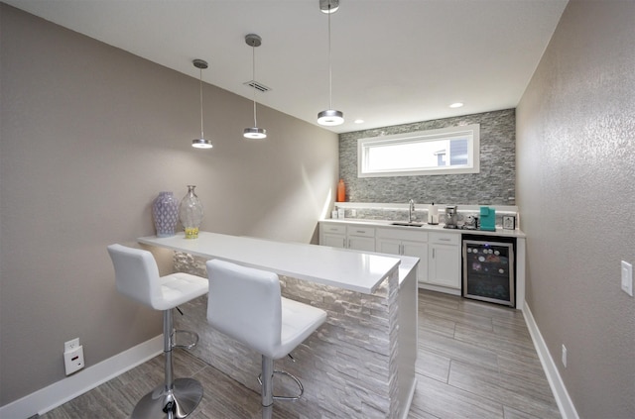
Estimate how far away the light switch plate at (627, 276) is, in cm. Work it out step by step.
Opposite edges: (626, 261), (627, 294)
Physical size: about 12.4 cm
Size in pixels = sqrt((627 - 626)^2 + (294 - 261)^2) = 33 px
Focal length: about 270 px
Distance = focal length * physical size / size in pixels = 270 * 12.4 / 33 = 101.5 cm
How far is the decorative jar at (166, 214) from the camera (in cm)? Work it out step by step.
Opposite edges: (163, 191), (166, 236)
Physical size: about 38.8 cm
Size in pixels = sqrt((166 - 163)^2 + (236 - 191)^2) = 45 px
Distance = focal length * physical size / size in pixels = 270 * 38.8 / 45 = 232.8 cm
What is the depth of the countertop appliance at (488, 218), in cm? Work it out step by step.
Opposite edges: (487, 206), (487, 230)
Physical size: about 31.2 cm
Size in pixels = 230 - 206 = 24 px
Distance = focal length * physical size / size in pixels = 270 * 31.2 / 24 = 351.0 cm
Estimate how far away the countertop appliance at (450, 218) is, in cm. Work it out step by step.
Opposite edges: (451, 206), (451, 228)
Physical size: about 32.0 cm
Size in pixels = 228 - 206 = 22 px
Distance = focal length * physical size / size in pixels = 270 * 32.0 / 22 = 392.7 cm
